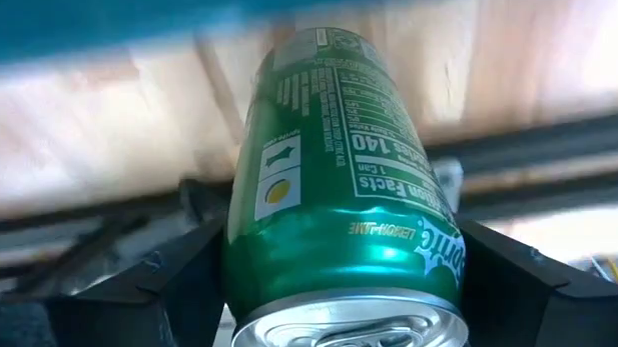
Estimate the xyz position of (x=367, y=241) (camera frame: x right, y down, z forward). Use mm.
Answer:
(12, 14, 67)

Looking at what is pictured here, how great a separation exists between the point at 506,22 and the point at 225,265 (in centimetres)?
17.1

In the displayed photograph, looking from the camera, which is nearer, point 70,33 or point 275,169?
point 275,169

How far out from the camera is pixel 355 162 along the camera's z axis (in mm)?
78

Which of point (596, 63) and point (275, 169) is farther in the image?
point (596, 63)

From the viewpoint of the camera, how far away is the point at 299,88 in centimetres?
10.5

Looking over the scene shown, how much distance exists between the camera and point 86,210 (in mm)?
238

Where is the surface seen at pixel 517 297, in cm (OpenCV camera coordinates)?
(4.4, 2.6, 6.8)

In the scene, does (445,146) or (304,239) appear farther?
(445,146)

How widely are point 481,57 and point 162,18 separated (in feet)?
0.53

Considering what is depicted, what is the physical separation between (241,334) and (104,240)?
0.598ft

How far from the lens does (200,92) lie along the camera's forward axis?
0.587ft

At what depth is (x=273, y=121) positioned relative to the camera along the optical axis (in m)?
0.10

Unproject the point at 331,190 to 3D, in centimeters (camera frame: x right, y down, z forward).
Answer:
(0.5, 0.4, 7.2)

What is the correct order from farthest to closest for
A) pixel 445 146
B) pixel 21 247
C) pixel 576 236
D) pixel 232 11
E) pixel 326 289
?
pixel 576 236 → pixel 21 247 → pixel 445 146 → pixel 232 11 → pixel 326 289

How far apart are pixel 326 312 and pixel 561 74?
0.19m

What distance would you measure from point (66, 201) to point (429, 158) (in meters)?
0.26

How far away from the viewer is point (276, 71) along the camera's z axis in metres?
0.12

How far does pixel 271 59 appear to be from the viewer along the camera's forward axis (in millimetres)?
132

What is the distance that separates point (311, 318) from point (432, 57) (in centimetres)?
15.0

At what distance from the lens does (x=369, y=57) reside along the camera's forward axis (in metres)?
0.13

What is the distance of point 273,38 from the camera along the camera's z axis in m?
0.16

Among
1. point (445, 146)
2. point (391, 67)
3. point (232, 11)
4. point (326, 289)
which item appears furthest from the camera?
point (445, 146)
